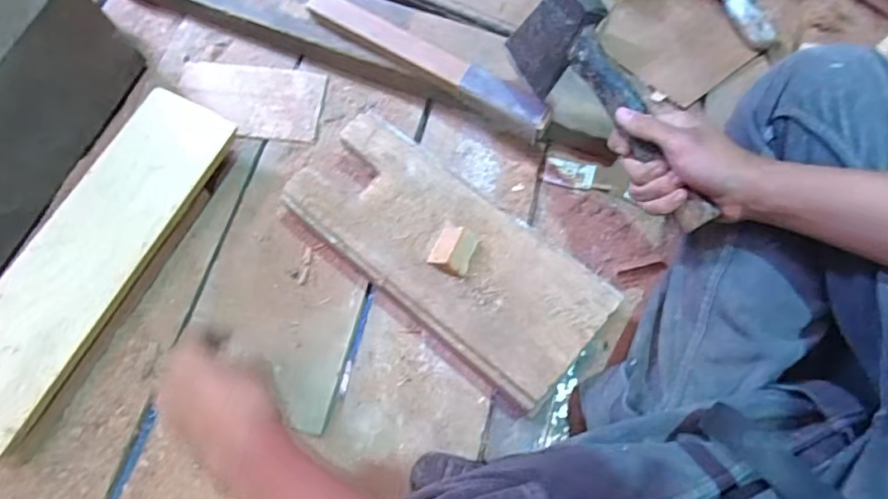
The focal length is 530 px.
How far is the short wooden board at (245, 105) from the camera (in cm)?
68.8
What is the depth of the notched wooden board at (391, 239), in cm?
53.5
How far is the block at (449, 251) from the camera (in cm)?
52.2
